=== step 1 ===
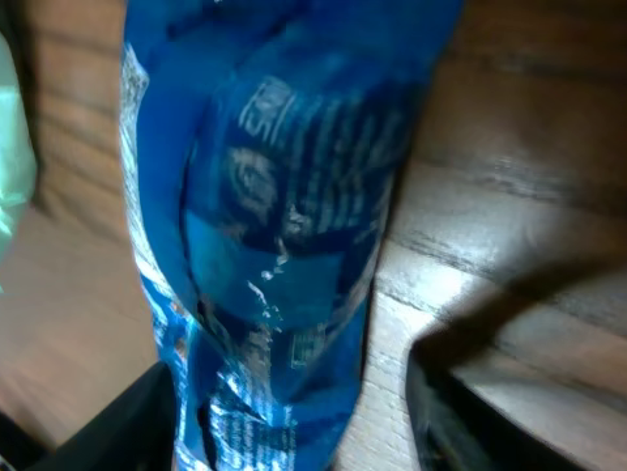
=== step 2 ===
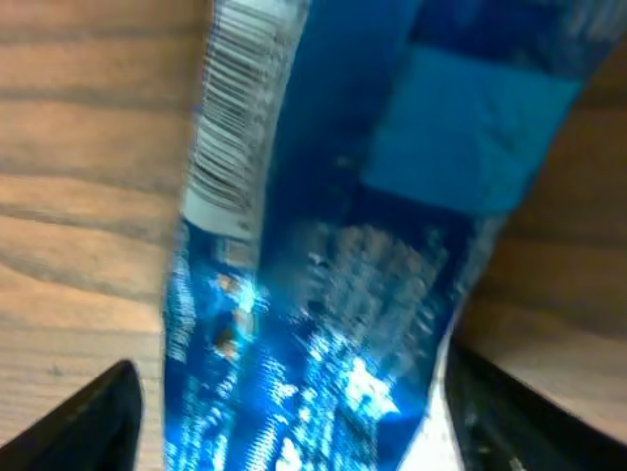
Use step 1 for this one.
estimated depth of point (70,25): 9.5 centimetres.
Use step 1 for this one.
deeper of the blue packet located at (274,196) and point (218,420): Point (218,420).
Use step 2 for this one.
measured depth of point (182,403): 9.1 centimetres.
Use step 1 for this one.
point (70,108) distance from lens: 11.1 centimetres.
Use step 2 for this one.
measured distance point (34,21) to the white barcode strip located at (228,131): 5.1 centimetres.
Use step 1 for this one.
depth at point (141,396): 7.0 centimetres.
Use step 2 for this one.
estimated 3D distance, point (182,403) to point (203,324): 2.1 centimetres.
